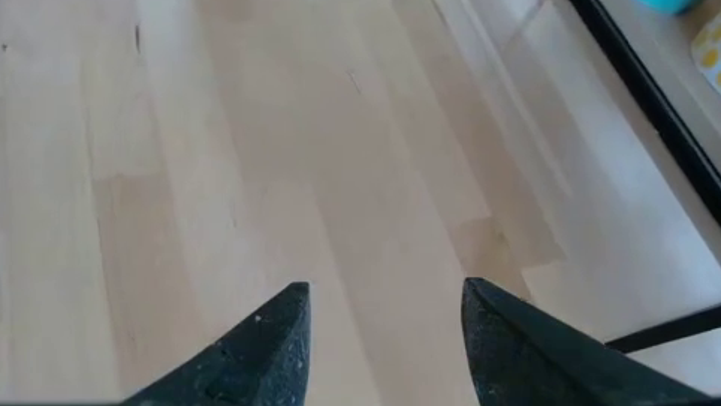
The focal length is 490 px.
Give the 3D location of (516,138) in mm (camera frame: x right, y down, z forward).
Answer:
(140, -58, 447)

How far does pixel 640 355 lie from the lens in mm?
368

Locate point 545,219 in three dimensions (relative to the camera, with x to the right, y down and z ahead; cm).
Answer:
(15.3, 1.4, 40.8)

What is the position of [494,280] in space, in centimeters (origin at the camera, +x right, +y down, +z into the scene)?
(9.9, 5.8, 36.2)

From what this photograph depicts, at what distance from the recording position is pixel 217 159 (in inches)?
13.38

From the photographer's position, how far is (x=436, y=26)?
1.611 ft

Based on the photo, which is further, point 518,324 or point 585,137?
point 585,137

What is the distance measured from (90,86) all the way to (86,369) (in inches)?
7.77

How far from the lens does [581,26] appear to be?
57.5 cm

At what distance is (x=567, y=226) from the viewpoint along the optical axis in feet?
1.351

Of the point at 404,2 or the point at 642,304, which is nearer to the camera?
the point at 642,304

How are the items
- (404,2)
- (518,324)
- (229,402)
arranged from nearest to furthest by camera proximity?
(229,402)
(518,324)
(404,2)

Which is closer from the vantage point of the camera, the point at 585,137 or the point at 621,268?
the point at 621,268

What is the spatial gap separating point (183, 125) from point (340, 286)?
16.1 cm

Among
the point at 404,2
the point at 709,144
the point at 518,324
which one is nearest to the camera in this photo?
the point at 518,324

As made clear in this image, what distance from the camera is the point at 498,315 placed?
0.086m

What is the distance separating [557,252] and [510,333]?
341mm

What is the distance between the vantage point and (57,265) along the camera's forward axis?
0.272 meters

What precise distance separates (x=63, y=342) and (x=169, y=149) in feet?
0.462

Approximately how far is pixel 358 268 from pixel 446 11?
31.2cm

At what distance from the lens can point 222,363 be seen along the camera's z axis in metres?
0.066

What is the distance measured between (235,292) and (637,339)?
0.299 m

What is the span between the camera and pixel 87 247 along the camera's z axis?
28.2cm
